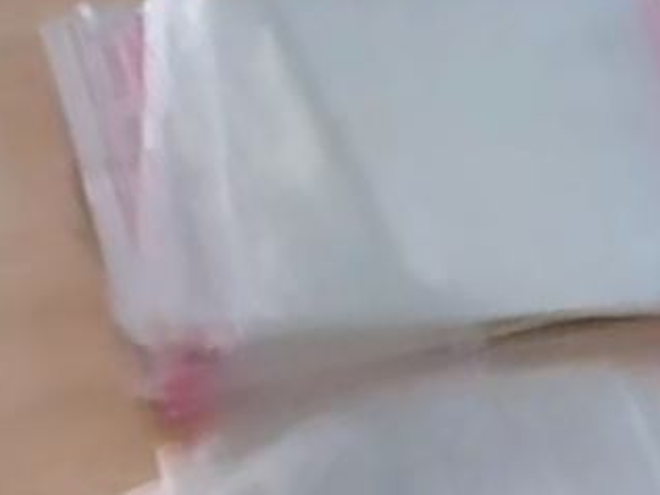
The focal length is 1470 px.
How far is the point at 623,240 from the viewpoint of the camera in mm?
595

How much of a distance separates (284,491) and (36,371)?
14.7 centimetres

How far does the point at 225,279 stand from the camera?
569 millimetres

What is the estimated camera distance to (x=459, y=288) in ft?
1.939

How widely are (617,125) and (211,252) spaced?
0.190 meters

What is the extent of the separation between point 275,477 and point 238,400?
3.3 centimetres

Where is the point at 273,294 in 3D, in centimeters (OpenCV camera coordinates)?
(-2.2, 1.8, 57.3)

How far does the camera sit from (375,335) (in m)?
0.564

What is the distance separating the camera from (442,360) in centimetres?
56.4

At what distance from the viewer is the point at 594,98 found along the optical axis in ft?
2.135

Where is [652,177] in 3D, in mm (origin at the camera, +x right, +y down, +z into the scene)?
(134, -29, 612)

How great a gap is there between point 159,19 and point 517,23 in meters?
0.166

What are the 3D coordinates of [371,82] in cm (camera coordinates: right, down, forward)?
(1.9, -7.7, 68.3)

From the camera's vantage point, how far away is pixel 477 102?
669mm

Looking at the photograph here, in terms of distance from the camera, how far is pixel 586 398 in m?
0.558

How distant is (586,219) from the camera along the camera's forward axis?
606 millimetres

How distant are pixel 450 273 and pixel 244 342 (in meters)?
0.094
